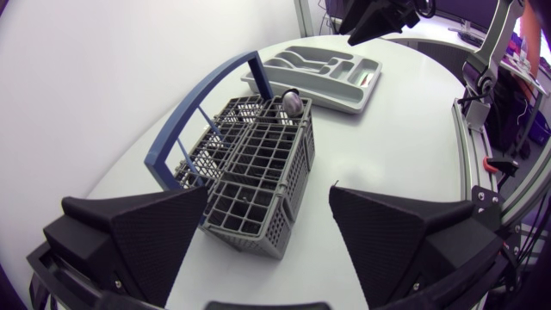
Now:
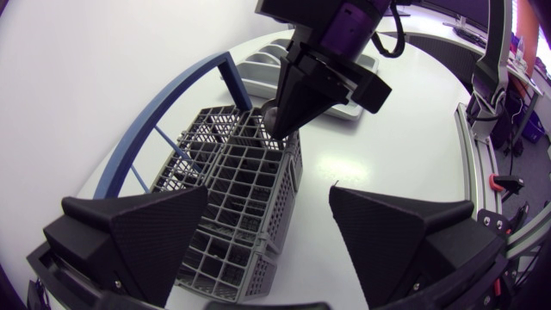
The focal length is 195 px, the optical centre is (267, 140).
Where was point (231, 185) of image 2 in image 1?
[254, 152]
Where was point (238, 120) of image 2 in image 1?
[262, 107]
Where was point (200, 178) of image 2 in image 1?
[228, 152]
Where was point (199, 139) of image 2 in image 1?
[229, 120]
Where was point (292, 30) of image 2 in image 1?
[304, 38]
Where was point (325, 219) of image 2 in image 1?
hidden
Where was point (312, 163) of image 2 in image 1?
[321, 149]
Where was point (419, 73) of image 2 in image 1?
[421, 76]
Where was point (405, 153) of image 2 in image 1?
[403, 143]
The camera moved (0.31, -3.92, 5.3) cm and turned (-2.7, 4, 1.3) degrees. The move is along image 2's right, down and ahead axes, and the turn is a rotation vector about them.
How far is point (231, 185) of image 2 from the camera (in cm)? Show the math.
Same point in image 1: (254, 152)
Lens distortion: small
With the camera's turn undone = (254, 152) rotated by (2.7, -4, -1.3) degrees = (240, 143)
Disparity in y = 143 − 185 = -42 px
Pixels from centre = 143 − 140 = 3 px
Depth = (focal length × move down − pixels from centre × move ahead) / disparity = (195 × (-3.92) − 3 × 5.3) / (-42) = (-764.4 − 15.9) / (-42) = -780.3 / (-42) = 18.6 cm
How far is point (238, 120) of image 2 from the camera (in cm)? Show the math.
Same point in image 1: (262, 107)
Lens distortion: small
With the camera's turn undone = (262, 107) rotated by (2.7, -4, -1.3) degrees = (247, 98)
Disparity in y = 98 − 120 = -22 px
Pixels from centre = 98 − 140 = -42 px
Depth = (focal length × move down − pixels from centre × move ahead) / disparity = (195 × (-3.92) − (-42) × 5.3) / (-22) = (-764.4 − (-222.6)) / (-22) = -541.8 / (-22) = 24.6 cm
